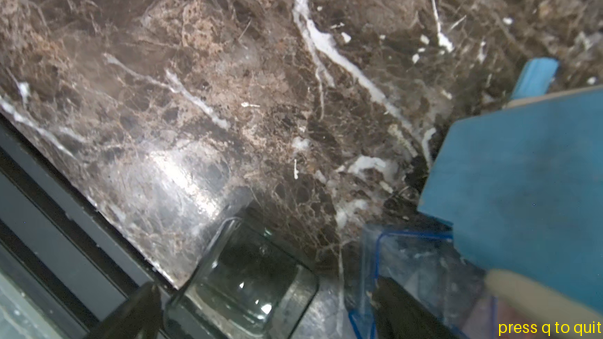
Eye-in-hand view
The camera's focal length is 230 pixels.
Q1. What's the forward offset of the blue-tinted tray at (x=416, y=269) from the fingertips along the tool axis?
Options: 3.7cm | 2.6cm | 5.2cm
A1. 2.6cm

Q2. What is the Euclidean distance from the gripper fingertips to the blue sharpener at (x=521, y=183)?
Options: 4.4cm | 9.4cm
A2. 9.4cm

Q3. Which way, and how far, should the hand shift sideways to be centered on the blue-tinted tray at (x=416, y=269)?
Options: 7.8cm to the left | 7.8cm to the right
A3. 7.8cm to the right

